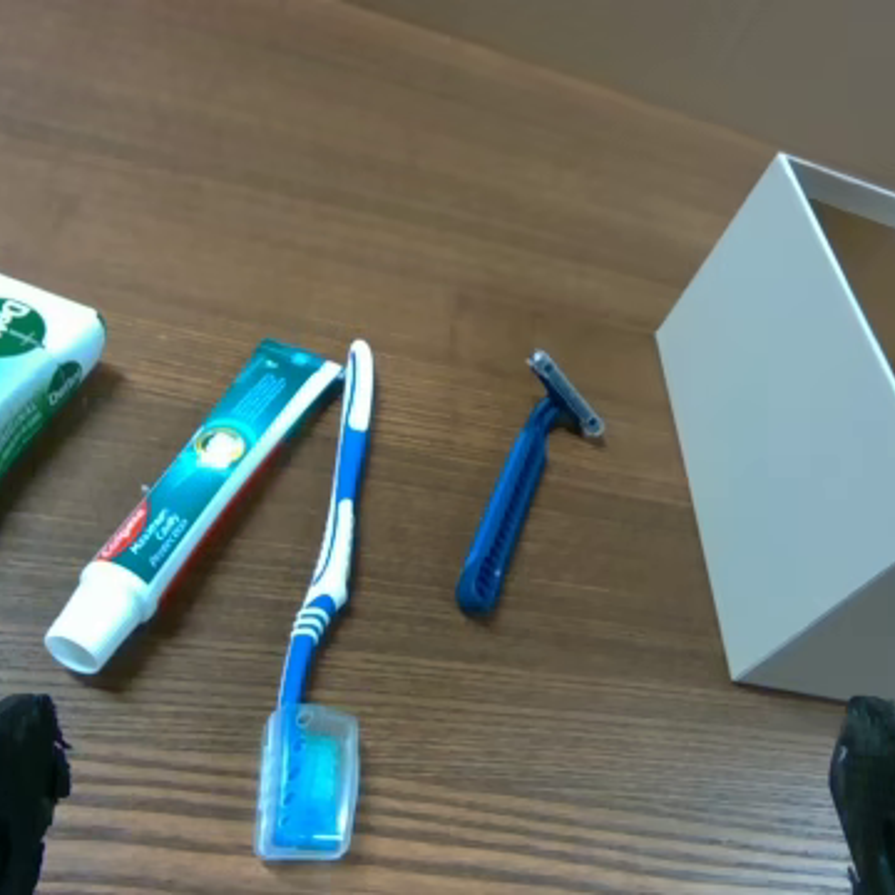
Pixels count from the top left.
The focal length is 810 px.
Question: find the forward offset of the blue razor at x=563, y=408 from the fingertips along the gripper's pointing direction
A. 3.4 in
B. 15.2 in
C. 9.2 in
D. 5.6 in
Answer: C.

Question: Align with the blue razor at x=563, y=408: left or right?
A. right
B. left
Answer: A.

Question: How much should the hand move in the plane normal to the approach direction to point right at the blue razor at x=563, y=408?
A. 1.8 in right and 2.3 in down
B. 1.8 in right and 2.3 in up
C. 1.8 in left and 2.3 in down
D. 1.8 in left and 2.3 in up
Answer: A.

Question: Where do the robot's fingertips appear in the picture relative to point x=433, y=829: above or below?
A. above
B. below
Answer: A.

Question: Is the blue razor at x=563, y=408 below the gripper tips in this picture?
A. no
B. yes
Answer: A.

